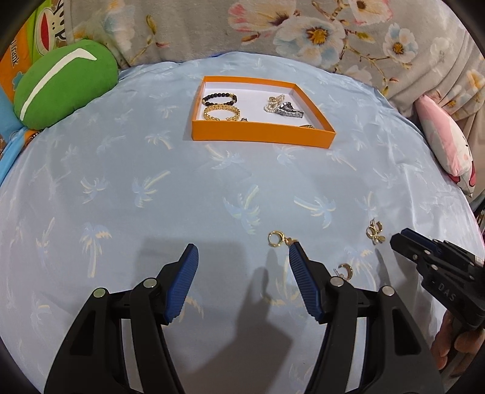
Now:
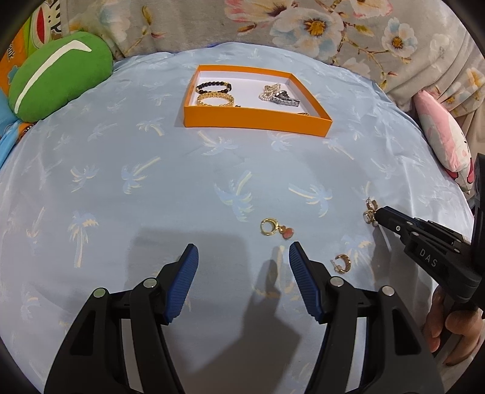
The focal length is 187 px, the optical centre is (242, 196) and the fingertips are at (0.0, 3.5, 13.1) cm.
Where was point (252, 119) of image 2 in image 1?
[258, 133]
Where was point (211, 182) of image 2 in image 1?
[220, 196]
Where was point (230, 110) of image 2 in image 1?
[237, 124]
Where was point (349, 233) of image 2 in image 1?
[352, 243]
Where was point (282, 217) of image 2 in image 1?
[287, 229]
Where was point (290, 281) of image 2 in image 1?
[296, 290]
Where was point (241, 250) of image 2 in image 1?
[247, 260]
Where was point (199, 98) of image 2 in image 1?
[205, 110]
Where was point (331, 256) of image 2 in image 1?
[334, 265]
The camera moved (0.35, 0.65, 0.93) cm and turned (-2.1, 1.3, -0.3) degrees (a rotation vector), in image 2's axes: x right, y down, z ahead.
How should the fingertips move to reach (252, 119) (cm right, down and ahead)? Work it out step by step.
In image 1: (258, 133)
Lens distortion: small
With the camera's turn undone = (258, 133) rotated by (2.1, -1.3, 0.3) degrees = (254, 125)
Disparity in y = 125 - 119 = 6 px, too small to triangulate
Depth ≈ 22.7 cm
Right of the camera ≈ 1.3 cm
Down from the camera ≈ -10.0 cm
From the fingertips = (right, down, depth) - fingertips = (1.3, -10.0, 22.7) - (0.0, 3.5, 13.1) = (1.3, -13.5, 9.6) cm
Between the fingers? no
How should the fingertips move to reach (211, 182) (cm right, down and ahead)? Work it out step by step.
In image 1: (220, 196)
Lens distortion: small
With the camera's turn undone = (220, 196) rotated by (2.1, -1.3, 0.3) degrees = (216, 189)
Disparity in y = 189 - 182 = 7 px, too small to triangulate
Depth ≈ 17.6 cm
Right of the camera = (x - centre x) · depth / focal length = (211 - 242) · 17.6 / 187 = -2.9 cm
Down from the camera = (y - centre y) · depth / focal length = (182 - 196) · 17.6 / 187 = -1.3 cm
From the fingertips = (right, down, depth) - fingertips = (-2.9, -1.3, 17.6) - (0.0, 3.5, 13.1) = (-2.9, -4.8, 4.5) cm
Between the fingers? no
